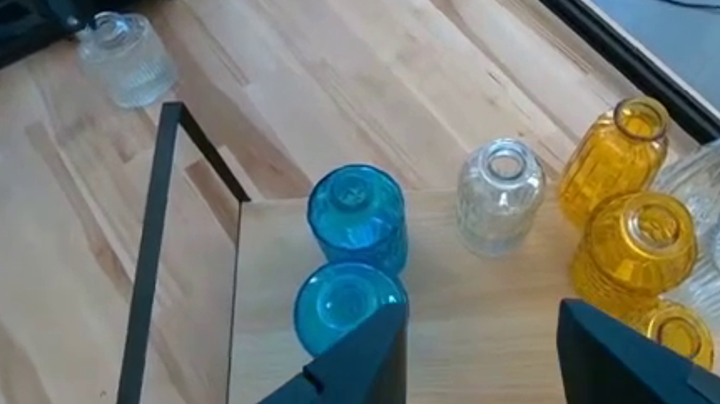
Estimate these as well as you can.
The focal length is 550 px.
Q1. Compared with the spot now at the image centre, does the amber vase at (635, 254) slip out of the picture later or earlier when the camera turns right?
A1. Later.

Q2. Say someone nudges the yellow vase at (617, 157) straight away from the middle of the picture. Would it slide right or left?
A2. Right.

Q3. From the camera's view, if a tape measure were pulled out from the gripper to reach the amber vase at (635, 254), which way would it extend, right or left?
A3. Right.

